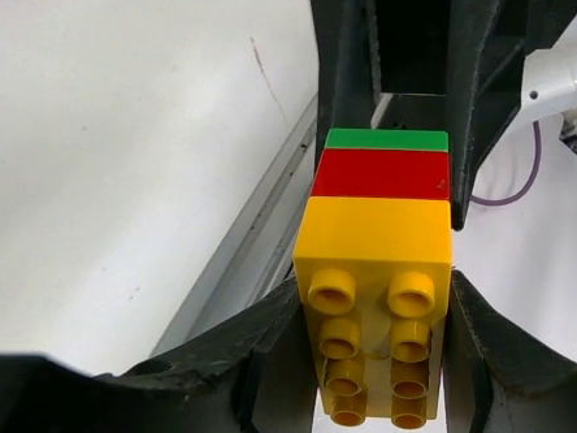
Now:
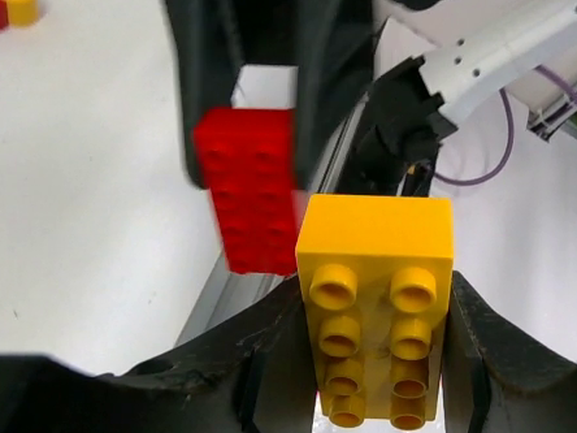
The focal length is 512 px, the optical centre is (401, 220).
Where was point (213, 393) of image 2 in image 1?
on the gripper
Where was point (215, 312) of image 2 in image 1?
[203, 311]
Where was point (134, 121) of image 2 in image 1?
[138, 89]
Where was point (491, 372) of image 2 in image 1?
on the gripper
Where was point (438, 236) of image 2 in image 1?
moved
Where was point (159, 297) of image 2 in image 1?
[142, 292]
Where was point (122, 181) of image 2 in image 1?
[117, 156]
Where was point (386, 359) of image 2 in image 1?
moved
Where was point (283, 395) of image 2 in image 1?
on the gripper
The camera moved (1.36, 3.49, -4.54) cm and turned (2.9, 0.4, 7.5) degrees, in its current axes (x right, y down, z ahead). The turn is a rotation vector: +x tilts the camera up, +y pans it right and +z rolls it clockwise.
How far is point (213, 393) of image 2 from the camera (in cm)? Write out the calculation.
Match in image 1: it moves with the camera, so can't triangulate
Depth ~ 6.1 cm
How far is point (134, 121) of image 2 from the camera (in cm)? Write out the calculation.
Match in image 1: (138, 89)
Lens distortion: small
With the camera's turn undone = (138, 89) rotated by (-2.9, -0.4, -7.5) degrees = (123, 151)
Disparity in y = 151 - 121 = 30 px
Pixels from centre = 151 - 220 = -69 px
Depth = (focal length * move down - pixels from centre * move ahead) / disparity = (512 * 3.49 - (-69) * (-4.54)) / 30 = (1786.88 - 313.26) / 30 = 1473.62 / 30 = 49.1 cm
